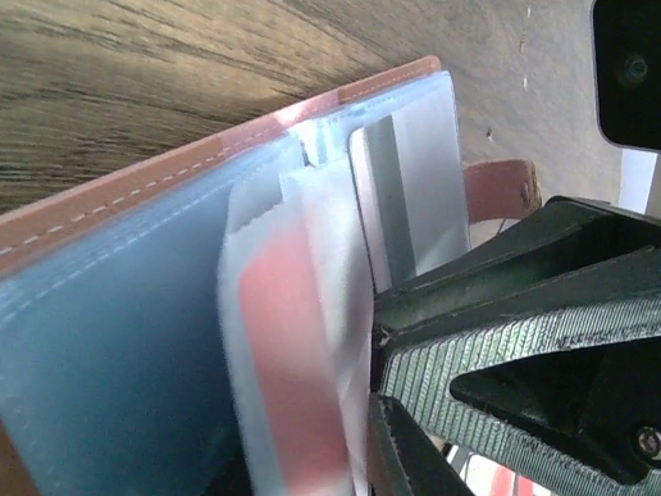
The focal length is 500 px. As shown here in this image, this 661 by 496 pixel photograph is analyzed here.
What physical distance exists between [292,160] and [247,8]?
29mm

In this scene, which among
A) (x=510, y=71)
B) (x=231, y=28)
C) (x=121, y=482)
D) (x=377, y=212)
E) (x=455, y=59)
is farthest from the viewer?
(x=510, y=71)

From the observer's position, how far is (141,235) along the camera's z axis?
0.228 ft

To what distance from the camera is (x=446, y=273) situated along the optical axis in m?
0.118

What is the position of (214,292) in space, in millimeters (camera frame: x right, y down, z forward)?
(-19, 7, 82)

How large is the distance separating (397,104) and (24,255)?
0.097m

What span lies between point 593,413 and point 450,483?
0.233ft

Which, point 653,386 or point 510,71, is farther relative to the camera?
point 510,71

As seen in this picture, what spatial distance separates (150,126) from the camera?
7.7cm

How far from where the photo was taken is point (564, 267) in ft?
0.418

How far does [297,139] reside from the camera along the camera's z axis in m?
0.099

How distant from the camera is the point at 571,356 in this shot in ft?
0.391

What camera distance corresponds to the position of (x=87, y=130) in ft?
0.227

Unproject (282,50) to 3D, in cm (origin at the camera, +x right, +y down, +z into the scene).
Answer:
(-1.0, -4.0, 10.1)

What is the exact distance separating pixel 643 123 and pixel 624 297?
0.061 m

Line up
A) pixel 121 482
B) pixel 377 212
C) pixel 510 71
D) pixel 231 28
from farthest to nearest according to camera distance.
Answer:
pixel 510 71 > pixel 377 212 > pixel 231 28 > pixel 121 482

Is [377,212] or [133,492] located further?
[377,212]

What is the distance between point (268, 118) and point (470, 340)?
0.058m

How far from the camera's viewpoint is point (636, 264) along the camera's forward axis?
10.4 centimetres

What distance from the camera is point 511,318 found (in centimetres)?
9.7

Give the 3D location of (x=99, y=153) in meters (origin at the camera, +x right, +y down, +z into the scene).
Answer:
(-0.033, -0.013, 0.071)

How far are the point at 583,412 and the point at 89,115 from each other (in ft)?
0.388

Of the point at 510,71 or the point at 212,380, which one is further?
the point at 510,71
